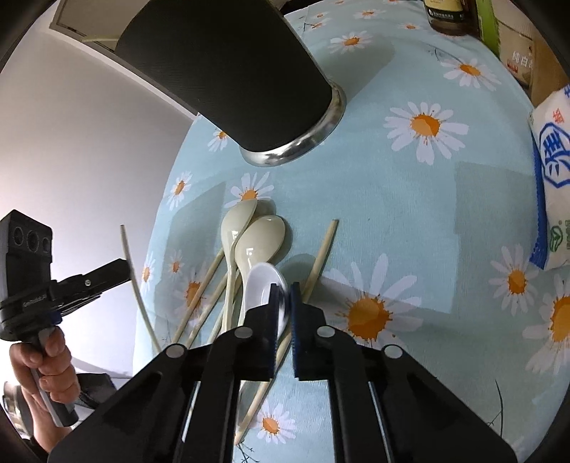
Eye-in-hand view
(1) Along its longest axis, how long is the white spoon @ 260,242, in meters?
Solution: Approximately 0.045 m
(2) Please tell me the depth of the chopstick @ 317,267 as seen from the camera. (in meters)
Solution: Approximately 0.132 m
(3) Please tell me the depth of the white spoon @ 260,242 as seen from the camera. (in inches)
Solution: Approximately 5.7 in
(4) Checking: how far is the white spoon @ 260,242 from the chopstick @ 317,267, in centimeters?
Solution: Approximately 4.1 cm
